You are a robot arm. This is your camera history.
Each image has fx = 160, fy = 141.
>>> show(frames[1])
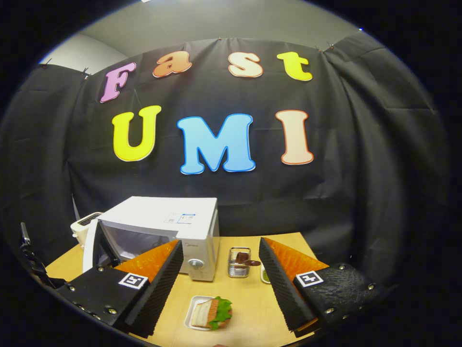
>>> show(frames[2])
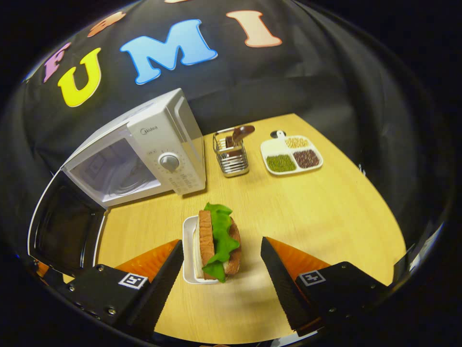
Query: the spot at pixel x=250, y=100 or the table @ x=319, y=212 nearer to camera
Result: the table @ x=319, y=212
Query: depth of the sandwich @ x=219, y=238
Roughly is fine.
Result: 16 cm
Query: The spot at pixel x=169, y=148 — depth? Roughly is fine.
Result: 28 cm
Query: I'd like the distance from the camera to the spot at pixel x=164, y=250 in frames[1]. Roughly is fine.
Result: 11 cm
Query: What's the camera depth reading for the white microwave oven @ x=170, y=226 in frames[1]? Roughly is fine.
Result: 38 cm
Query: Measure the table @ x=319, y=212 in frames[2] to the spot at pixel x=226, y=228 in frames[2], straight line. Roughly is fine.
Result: 21 cm
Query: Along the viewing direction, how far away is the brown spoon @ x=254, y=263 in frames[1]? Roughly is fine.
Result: 36 cm
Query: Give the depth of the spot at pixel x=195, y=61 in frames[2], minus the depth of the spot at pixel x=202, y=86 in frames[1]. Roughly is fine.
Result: -21 cm
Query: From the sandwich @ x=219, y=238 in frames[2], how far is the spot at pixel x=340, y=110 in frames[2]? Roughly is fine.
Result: 76 cm
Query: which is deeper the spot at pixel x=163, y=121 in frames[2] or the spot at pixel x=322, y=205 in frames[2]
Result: the spot at pixel x=322, y=205 in frames[2]
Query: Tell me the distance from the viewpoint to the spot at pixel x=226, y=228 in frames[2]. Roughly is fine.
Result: 16 cm
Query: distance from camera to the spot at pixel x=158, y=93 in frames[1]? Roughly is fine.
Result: 61 cm
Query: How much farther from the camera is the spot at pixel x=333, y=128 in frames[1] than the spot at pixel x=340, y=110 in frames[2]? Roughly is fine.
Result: 11 cm
